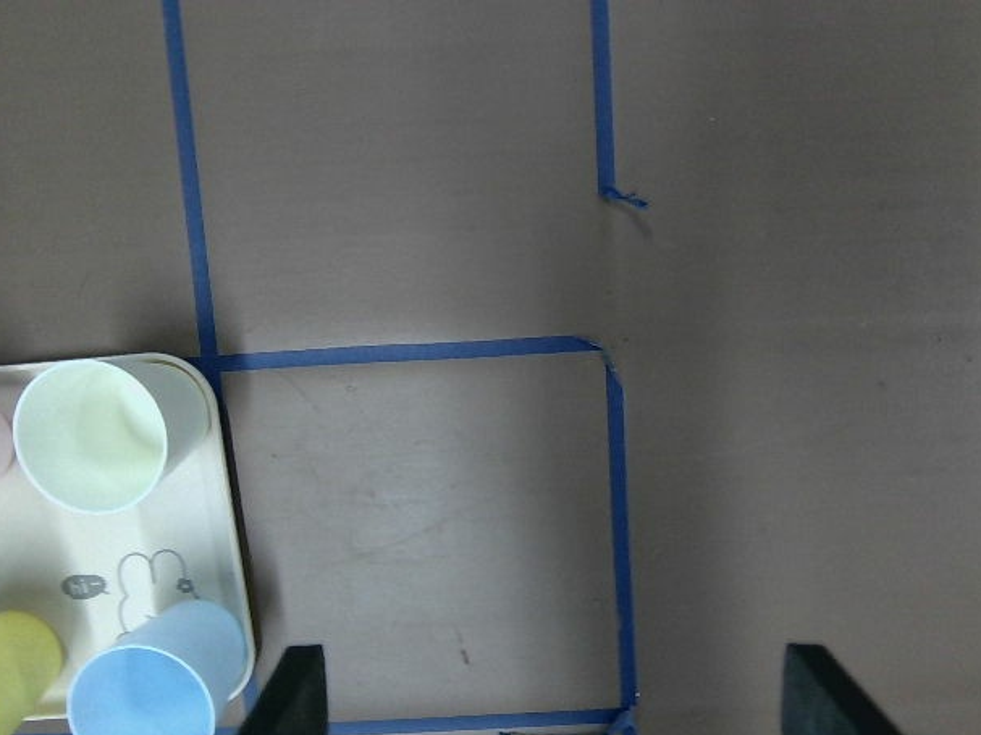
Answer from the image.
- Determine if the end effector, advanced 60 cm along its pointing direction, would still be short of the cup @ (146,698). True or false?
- false
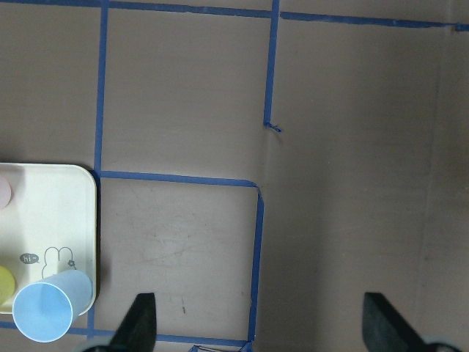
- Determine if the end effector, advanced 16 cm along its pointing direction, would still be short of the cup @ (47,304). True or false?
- true
